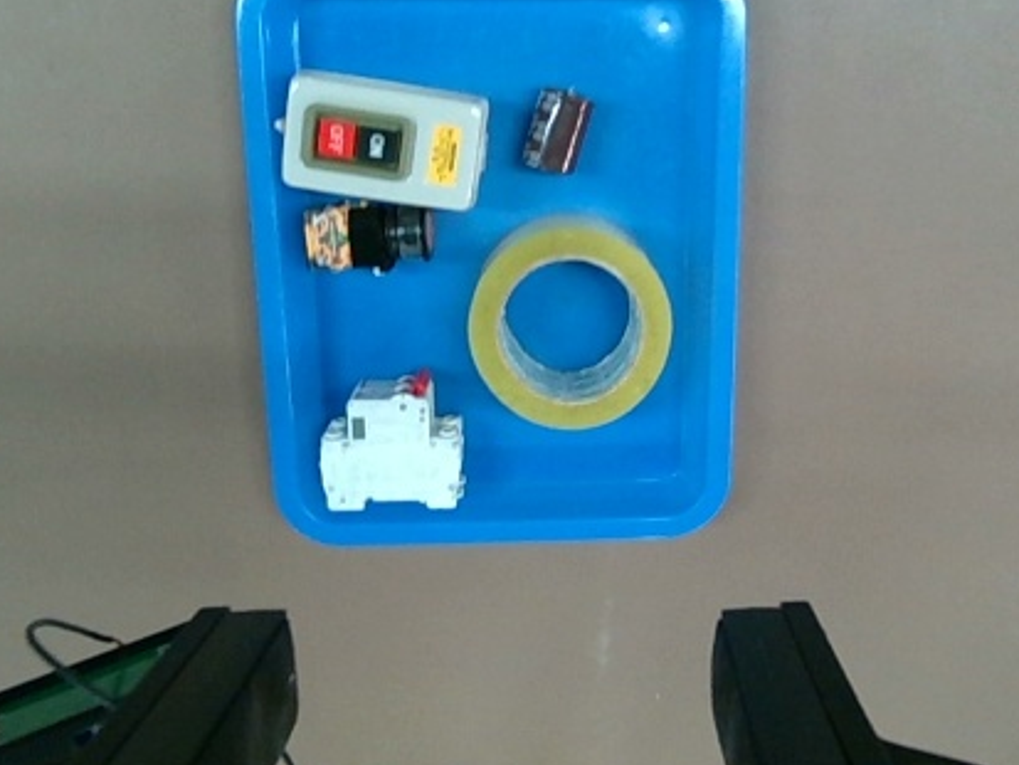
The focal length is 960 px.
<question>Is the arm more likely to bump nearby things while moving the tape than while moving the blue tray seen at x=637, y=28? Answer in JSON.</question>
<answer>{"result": "no"}</answer>
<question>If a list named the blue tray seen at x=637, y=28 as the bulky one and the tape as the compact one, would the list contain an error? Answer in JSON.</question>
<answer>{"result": "no"}</answer>
